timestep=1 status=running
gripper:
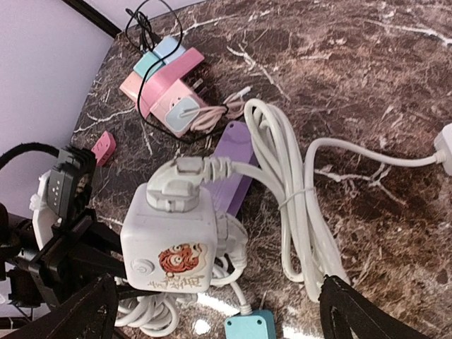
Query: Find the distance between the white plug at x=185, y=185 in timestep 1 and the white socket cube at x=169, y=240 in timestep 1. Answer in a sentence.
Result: The 3D distance between the white plug at x=185, y=185 in timestep 1 and the white socket cube at x=169, y=240 in timestep 1 comes to 3 centimetres.
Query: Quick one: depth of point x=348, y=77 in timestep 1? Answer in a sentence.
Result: Measured from the camera, point x=348, y=77 in timestep 1 is 27 centimetres away.
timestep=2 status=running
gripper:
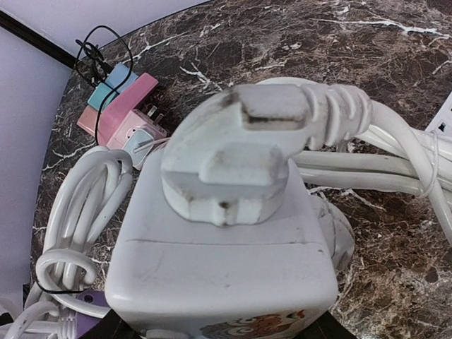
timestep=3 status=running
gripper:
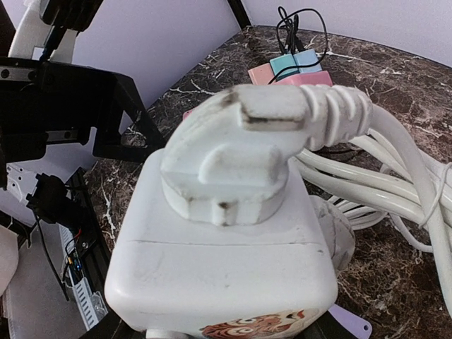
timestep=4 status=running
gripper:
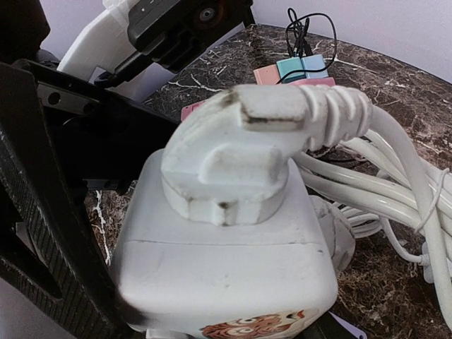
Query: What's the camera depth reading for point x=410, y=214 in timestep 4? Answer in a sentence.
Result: From where the picture was taken, point x=410, y=214 in timestep 4 is about 7 centimetres away.
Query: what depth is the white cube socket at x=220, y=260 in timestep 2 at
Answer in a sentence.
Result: Along the camera's viewing axis, the white cube socket at x=220, y=260 in timestep 2 is 5 centimetres out.
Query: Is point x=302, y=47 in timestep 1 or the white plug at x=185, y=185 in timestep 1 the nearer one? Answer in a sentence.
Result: Looking at point x=302, y=47 in timestep 1 and the white plug at x=185, y=185 in timestep 1, what sits nearer the lens is the white plug at x=185, y=185 in timestep 1.
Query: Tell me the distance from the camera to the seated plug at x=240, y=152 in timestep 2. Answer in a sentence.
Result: The depth of the seated plug at x=240, y=152 in timestep 2 is 5 centimetres.
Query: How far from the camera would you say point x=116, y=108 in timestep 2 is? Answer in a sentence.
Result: The scene depth at point x=116, y=108 in timestep 2 is 29 centimetres.
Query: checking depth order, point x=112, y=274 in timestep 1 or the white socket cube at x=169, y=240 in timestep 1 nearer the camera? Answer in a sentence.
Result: Of the two, point x=112, y=274 in timestep 1 and the white socket cube at x=169, y=240 in timestep 1, the one nearest the camera is the white socket cube at x=169, y=240 in timestep 1.
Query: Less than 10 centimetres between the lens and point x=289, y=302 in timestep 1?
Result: no
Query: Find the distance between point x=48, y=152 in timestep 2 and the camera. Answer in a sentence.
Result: The range from the camera to point x=48, y=152 in timestep 2 is 55 centimetres.
